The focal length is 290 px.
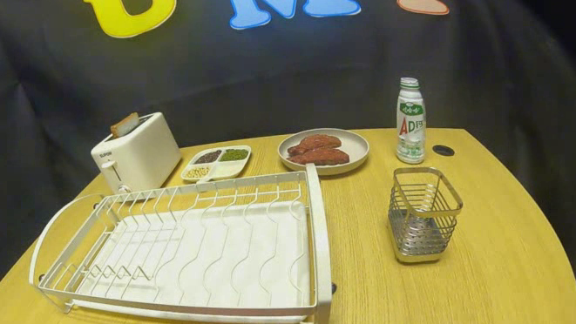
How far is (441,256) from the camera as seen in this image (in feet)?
1.04

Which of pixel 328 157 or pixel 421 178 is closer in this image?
pixel 421 178

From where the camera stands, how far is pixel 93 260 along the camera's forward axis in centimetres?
37.6

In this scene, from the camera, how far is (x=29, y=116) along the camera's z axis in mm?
720

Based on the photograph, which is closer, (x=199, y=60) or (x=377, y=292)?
(x=377, y=292)

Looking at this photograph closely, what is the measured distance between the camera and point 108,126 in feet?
2.59

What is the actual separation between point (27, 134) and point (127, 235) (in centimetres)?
75.2

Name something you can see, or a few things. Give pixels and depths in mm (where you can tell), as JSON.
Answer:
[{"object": "bottle", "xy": [411, 120], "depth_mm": 515}, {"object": "white toaster", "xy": [136, 151], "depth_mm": 523}, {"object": "wooden table", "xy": [471, 320]}, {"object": "small divided tray", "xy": [217, 162], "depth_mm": 645}, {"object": "wire basket", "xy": [423, 216]}, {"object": "white dish rack", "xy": [317, 250], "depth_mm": 222}]

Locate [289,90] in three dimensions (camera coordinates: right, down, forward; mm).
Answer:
(14, -222, 753)

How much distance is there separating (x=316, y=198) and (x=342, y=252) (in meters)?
0.13

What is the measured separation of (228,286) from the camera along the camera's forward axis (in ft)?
1.01

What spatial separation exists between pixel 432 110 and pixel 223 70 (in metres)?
0.59

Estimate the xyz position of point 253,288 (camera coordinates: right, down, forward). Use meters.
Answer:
(-0.036, 0.169, 0.302)

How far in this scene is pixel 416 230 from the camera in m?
0.32

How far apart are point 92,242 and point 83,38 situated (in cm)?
71.2

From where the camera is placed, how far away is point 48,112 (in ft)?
2.44

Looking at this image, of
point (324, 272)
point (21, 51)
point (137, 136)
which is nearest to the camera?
point (324, 272)

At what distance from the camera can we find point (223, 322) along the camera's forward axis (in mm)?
255
